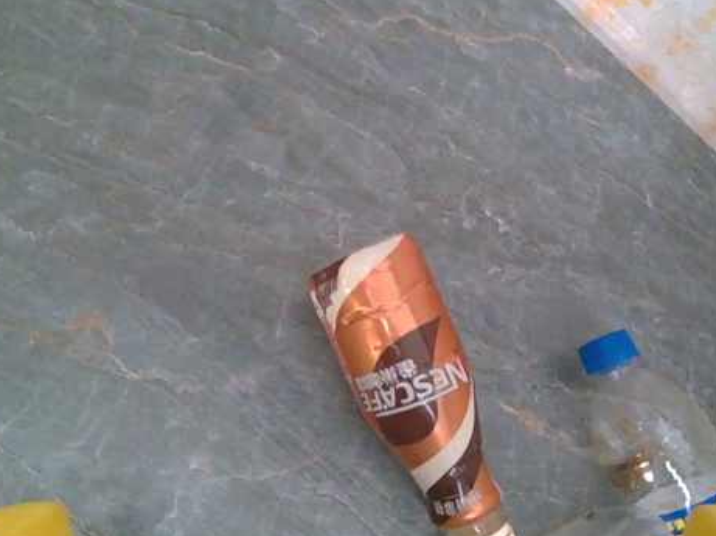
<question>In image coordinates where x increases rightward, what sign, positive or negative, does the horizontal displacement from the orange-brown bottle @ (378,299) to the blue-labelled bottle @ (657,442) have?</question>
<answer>positive</answer>
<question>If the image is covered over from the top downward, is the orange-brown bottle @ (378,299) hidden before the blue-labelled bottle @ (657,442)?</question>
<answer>yes</answer>
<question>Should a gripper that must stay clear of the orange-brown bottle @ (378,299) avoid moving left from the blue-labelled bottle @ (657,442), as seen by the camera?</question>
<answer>yes</answer>
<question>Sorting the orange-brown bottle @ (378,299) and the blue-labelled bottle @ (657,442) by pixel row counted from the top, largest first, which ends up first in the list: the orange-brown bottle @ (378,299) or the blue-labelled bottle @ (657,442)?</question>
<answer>the blue-labelled bottle</answer>
